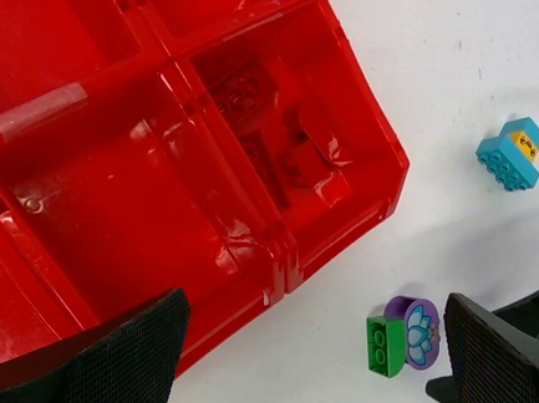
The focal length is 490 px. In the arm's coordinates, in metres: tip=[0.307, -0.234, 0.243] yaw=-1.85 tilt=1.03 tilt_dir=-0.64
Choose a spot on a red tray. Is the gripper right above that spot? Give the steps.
Red tray: at (164, 122)
Where the gripper would land: (165, 277)
Gap right in the picture ≈ -0.010 m
Gap up in the picture ≈ 0.101 m
Picture right, in the arm's axes = (cos(yaw), sin(yaw)) = (cos(-1.85), sin(-1.85)) = (-0.276, -0.961)
Picture up, in the arm's axes = (-sin(yaw), cos(yaw)) = (0.961, -0.276)
Move = gap right × picture right + gap up × picture up = -0.010 × (-0.276, -0.961) + 0.101 × (0.961, -0.276) = (0.100, -0.018) m
Goal = tip + move = (0.307, -0.234) + (0.100, -0.018) = (0.407, -0.252) m
Length of the move = √(0.100² + (-0.018)²) = 0.102 m
Lined up (within 0.02 m)? 0.102 ≥ 0.02, so no
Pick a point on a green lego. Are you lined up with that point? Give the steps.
Green lego: at (386, 331)
Where the gripper would land: (165, 277)
Gap right in the picture ≈ 0.182 m
Gap up in the picture ≈ -0.046 m
Picture right, in the arm's axes = (cos(yaw), sin(yaw)) = (cos(-1.85), sin(-1.85)) = (-0.276, -0.961)
Picture up, in the arm's axes = (-sin(yaw), cos(yaw)) = (0.961, -0.276)
Move = gap right × picture right + gap up × picture up = 0.182 × (-0.276, -0.961) + (-0.046) × (0.961, -0.276) = (-0.094, -0.162) m
Goal = tip + move = (0.307, -0.234) + (-0.094, -0.162) = (0.213, -0.396) m
Length of the move = √((-0.094)² + (-0.162)²) = 0.187 m
Lined up (within 0.02 m)? 0.187 ≥ 0.02, so no
